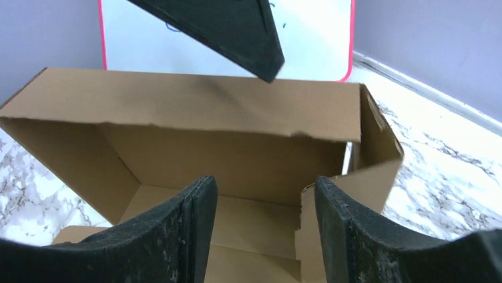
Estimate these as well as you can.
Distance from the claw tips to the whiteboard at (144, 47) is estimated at 43.4 cm.
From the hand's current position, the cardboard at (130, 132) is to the left.
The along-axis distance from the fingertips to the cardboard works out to 11.6 cm.
